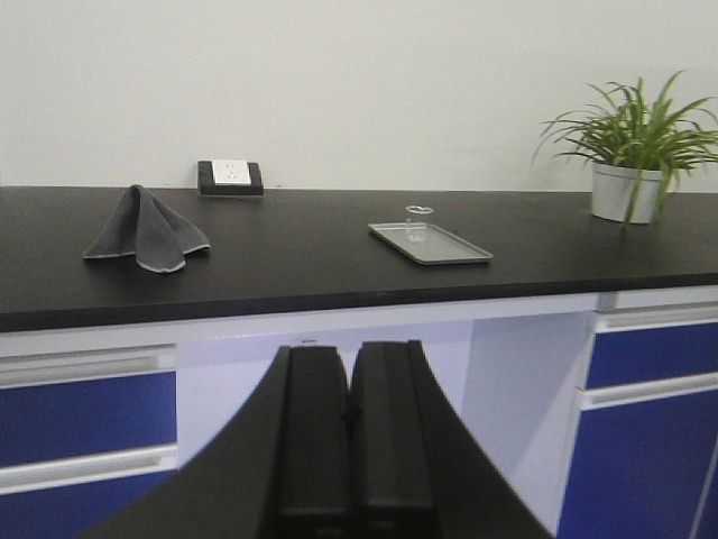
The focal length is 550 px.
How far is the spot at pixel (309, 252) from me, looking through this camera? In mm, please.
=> Somewhere near 924 mm.
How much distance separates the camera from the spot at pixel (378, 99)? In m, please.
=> Somewhere near 1.459 m.
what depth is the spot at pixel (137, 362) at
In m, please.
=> About 0.718 m.
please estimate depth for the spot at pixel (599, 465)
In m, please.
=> It's about 1.048 m away.
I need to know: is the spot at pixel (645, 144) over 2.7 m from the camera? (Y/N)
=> N
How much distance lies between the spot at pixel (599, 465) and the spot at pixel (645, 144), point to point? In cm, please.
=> Looks like 73.3 cm.
